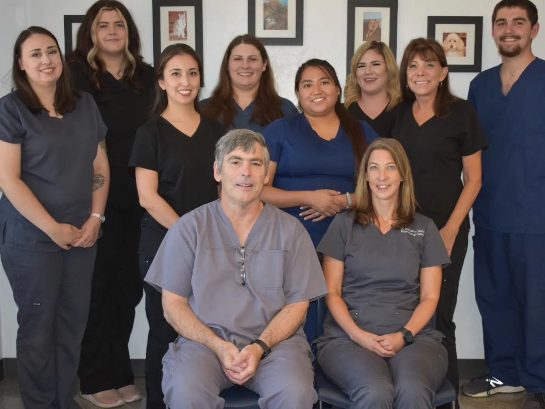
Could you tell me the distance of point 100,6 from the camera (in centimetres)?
286

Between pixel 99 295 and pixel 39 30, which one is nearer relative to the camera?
pixel 39 30

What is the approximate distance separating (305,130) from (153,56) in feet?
3.88

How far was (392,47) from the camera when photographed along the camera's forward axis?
131 inches

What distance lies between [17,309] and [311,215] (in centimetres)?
190

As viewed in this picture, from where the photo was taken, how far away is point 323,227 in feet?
8.44

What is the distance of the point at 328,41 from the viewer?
3346mm

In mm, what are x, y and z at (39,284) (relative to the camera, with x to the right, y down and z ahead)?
(-930, 318, 2425)

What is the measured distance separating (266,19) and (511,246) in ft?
5.74

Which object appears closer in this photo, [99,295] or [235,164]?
[235,164]

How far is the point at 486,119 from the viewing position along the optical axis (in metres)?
2.95

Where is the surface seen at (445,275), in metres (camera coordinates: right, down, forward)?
(0.77, 0.32, 2.69)

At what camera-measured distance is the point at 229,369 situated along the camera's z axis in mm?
1901

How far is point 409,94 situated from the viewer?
2.80 meters

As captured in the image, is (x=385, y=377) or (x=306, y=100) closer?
(x=385, y=377)

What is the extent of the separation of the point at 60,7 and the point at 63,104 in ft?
3.50

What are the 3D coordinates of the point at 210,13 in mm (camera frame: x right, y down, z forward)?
(-337, -1047, 3322)

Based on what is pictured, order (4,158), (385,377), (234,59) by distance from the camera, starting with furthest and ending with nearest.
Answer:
(234,59)
(4,158)
(385,377)

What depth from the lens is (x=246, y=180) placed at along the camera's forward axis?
6.68ft

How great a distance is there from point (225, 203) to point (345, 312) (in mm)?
588

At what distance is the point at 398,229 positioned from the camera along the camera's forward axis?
7.50 feet

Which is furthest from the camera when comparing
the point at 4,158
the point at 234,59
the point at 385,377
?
the point at 234,59

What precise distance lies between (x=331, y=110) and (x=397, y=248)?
2.38 feet
